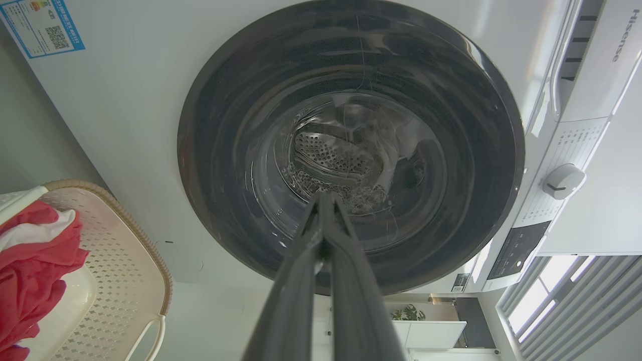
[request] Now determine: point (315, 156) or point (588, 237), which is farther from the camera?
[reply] Point (588, 237).
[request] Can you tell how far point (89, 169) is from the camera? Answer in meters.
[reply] ~0.417 m.
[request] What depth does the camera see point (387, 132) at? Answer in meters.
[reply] ~0.344 m.
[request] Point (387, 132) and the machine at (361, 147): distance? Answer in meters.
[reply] ~0.047 m.
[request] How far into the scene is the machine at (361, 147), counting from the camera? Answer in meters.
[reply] ~0.374 m.
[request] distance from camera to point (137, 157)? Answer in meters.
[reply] ~0.381 m.
